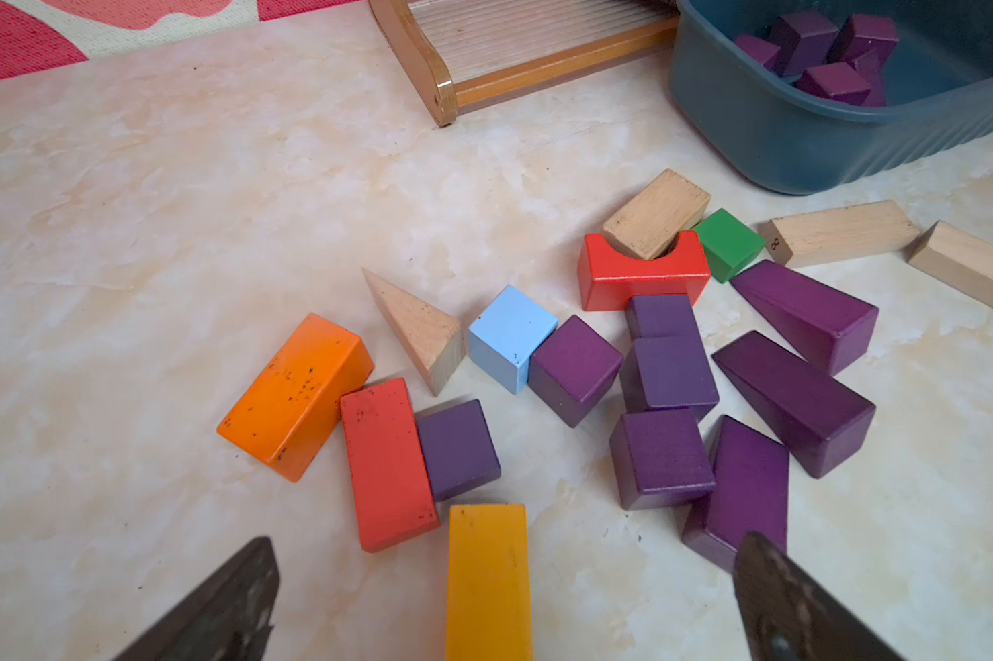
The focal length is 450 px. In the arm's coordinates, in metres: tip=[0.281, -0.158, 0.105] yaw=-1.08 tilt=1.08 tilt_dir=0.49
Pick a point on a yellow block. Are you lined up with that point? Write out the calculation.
Yellow block: pixel (488, 614)
Going straight down, the gripper lands at: (503, 586)
Gap right in the image ~ -0.005 m
Gap up in the image ~ -0.007 m
Image right, in the arm's axes = (cos(yaw), sin(yaw)) = (cos(-1.08), sin(-1.08)) = (0.471, -0.882)
Image up, in the arm's axes = (-sin(yaw), cos(yaw)) = (0.882, 0.471)
Move = gap right * image right + gap up * image up = -0.005 * (0.471, -0.882) + (-0.007) * (0.882, 0.471) = (-0.009, 0.001) m
New position = tip + move = (0.281, -0.158) + (-0.009, 0.001) = (0.272, -0.157) m
Length of the move = sqrt((-0.009)**2 + 0.001**2) = 0.009 m
Lined up (within 0.02 m)? 0.009 < 0.02, so yes
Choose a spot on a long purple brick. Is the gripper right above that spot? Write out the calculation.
Long purple brick: pixel (814, 413)
Going straight down, the gripper lands at: (503, 586)
Gap right in the image ~ 0.132 m
Gap up in the image ~ 0.058 m
Image right, in the arm's axes = (cos(yaw), sin(yaw)) = (cos(-1.08), sin(-1.08)) = (0.471, -0.882)
Image up, in the arm's axes = (-sin(yaw), cos(yaw)) = (0.882, 0.471)
Move = gap right * image right + gap up * image up = 0.132 * (0.471, -0.882) + 0.058 * (0.882, 0.471) = (0.113, -0.089) m
New position = tip + move = (0.281, -0.158) + (0.113, -0.089) = (0.394, -0.247) m
Length of the move = sqrt(0.113**2 + (-0.089)**2) = 0.144 m
Lined up (within 0.02 m)? 0.144 >= 0.02, so no
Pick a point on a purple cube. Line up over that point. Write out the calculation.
Purple cube: pixel (747, 504)
Going straight down, the gripper lands at: (503, 586)
Gap right in the image ~ 0.093 m
Gap up in the image ~ 0.024 m
Image right, in the arm's axes = (cos(yaw), sin(yaw)) = (cos(-1.08), sin(-1.08)) = (0.471, -0.882)
Image up, in the arm's axes = (-sin(yaw), cos(yaw)) = (0.882, 0.471)
Move = gap right * image right + gap up * image up = 0.093 * (0.471, -0.882) + 0.024 * (0.882, 0.471) = (0.065, -0.071) m
New position = tip + move = (0.281, -0.158) + (0.065, -0.071) = (0.346, -0.229) m
Length of the move = sqrt(0.065**2 + (-0.071)**2) = 0.096 m
Lined up before the move (within 0.02 m)? 0.096 >= 0.02, so no
